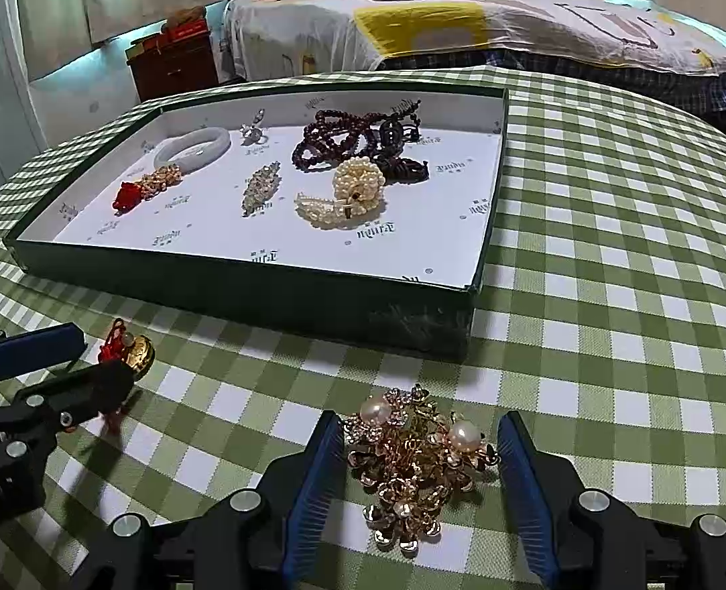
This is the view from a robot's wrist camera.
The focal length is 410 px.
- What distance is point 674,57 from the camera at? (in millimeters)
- Approx. 690 millimeters.
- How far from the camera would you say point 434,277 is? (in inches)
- Approx. 6.9 inches.
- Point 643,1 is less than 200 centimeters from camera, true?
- Yep.
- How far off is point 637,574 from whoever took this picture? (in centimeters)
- Approx. 4.5 centimeters.
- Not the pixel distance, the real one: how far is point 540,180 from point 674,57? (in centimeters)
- Approx. 96.7 centimeters.
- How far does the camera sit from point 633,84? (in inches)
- Approx. 27.4 inches.
